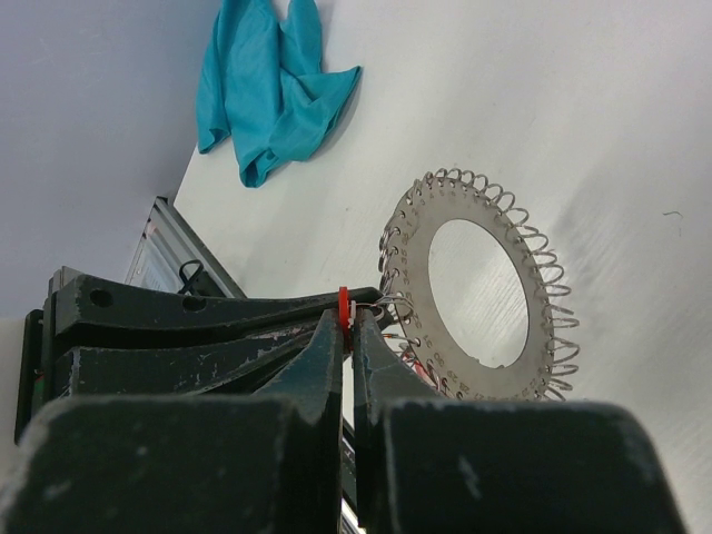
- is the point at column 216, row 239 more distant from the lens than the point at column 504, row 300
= yes
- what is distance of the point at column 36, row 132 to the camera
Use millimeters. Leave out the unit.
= 586
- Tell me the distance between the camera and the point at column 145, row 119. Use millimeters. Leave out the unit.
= 663
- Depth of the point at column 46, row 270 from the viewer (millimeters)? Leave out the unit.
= 698
